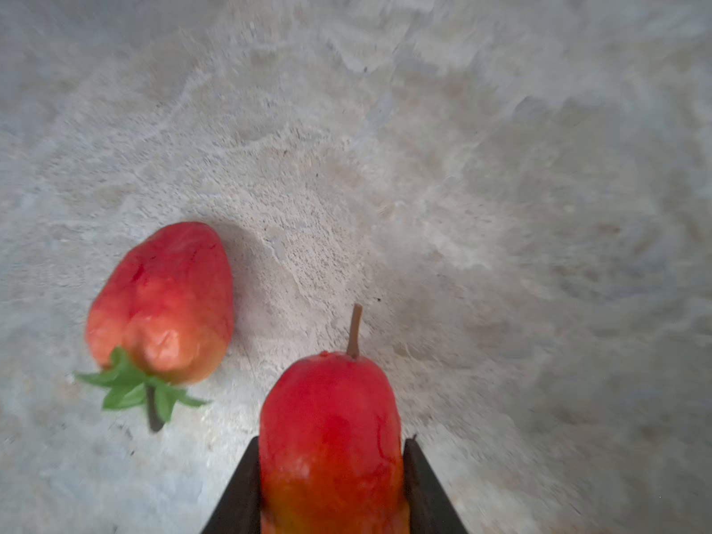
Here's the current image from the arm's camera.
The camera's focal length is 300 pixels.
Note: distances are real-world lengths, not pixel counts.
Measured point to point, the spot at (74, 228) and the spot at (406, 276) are 173 millimetres apart.
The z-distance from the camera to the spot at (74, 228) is 155 millimetres.
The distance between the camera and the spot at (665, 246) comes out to 149 millimetres.
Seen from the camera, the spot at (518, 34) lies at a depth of 161 millimetres.
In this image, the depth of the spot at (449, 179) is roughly 154 millimetres.
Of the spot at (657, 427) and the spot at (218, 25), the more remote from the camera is the spot at (218, 25).
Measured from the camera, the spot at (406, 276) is 149 millimetres away.
